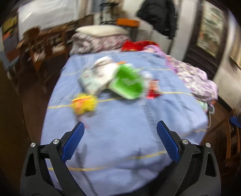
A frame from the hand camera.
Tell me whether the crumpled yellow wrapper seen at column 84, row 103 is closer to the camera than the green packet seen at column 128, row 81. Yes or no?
Yes.
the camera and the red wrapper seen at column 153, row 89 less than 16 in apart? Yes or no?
Yes.
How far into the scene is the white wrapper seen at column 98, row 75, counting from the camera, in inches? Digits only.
9.4
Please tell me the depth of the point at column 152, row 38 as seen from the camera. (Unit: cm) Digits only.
129.7
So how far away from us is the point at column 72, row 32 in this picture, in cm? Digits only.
222.2
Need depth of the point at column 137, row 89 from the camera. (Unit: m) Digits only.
0.223
